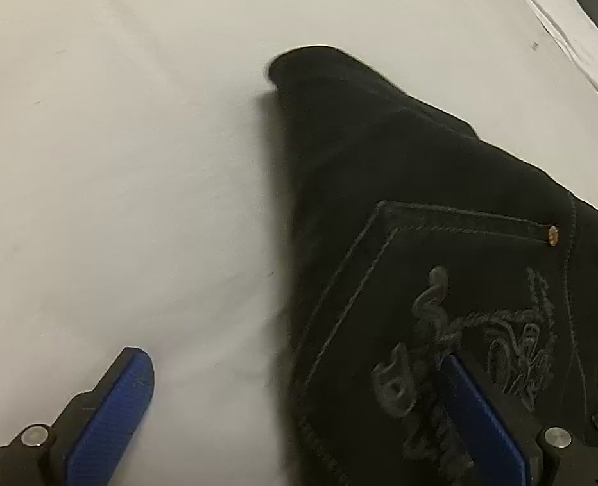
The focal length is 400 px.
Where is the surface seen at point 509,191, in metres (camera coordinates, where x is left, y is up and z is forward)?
(-0.078, 0.019, 0.132)

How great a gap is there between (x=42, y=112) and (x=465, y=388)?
0.158 meters

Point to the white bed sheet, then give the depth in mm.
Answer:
[50, 153], 110 mm

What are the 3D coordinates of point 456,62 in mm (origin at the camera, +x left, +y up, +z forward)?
(-134, 154, 294)

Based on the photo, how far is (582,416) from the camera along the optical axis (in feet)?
0.457

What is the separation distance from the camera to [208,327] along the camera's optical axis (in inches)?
4.49

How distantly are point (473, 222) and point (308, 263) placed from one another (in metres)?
0.058

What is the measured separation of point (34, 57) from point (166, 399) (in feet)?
0.450

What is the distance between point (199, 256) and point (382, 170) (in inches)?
2.43

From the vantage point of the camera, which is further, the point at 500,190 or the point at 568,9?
the point at 568,9

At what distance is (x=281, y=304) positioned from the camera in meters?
0.128

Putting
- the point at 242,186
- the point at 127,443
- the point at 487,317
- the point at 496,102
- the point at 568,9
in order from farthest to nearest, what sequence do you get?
the point at 568,9, the point at 496,102, the point at 242,186, the point at 487,317, the point at 127,443

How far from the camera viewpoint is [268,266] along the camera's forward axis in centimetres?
13.2

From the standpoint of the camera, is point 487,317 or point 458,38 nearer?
point 487,317

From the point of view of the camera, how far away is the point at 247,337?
118 mm

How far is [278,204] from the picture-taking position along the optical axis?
145mm

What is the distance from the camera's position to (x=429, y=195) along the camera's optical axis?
115 millimetres

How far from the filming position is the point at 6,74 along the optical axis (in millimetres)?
110
